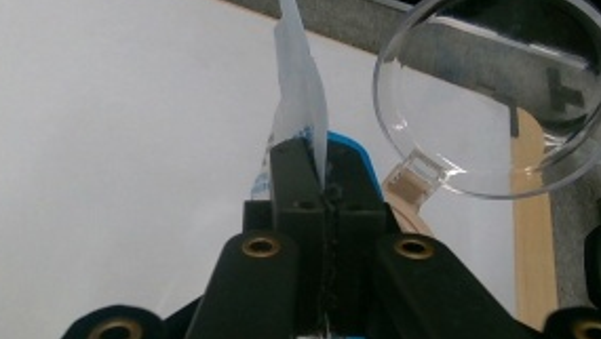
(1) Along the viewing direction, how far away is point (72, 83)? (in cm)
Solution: around 29.5 centimetres
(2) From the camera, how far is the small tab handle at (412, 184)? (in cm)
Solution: around 19.7 centimetres
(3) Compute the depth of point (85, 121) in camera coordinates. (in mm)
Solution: around 283 millimetres
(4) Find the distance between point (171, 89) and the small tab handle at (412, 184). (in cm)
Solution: around 18.9 centimetres
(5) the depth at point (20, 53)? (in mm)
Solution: around 296 millimetres
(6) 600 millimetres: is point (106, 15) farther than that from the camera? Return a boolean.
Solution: false
